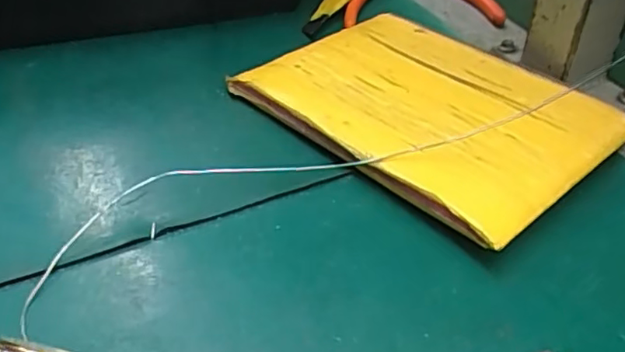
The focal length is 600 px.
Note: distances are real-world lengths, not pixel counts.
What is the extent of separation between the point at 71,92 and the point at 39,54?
62 mm

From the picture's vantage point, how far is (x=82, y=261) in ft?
0.88

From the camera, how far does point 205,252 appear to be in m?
0.28

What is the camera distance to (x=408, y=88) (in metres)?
0.35

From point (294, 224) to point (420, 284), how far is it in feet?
0.22

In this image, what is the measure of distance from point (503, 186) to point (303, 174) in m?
0.10

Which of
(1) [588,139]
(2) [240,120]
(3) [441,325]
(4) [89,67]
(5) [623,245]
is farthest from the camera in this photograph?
(4) [89,67]

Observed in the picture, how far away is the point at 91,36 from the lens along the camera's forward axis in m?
0.43

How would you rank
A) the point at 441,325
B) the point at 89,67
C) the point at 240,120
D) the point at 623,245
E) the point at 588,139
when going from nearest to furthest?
the point at 441,325, the point at 623,245, the point at 588,139, the point at 240,120, the point at 89,67

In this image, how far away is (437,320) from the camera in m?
0.26

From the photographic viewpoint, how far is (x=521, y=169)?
29.3 centimetres

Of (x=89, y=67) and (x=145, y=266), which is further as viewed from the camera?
(x=89, y=67)

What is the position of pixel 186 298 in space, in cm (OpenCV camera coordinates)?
(-5.5, 5.3, 26.1)

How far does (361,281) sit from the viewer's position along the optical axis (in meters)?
0.27

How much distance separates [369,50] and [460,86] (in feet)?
0.23

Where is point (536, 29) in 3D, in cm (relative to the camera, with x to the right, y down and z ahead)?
(13.7, -9.0, 36.8)

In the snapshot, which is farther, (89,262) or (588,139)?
(588,139)

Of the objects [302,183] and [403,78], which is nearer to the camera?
[302,183]

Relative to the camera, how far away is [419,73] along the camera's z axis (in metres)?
0.36

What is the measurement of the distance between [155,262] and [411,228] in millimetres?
119

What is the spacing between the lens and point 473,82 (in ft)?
1.15

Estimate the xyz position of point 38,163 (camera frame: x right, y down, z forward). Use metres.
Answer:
(-0.146, -0.007, 0.323)
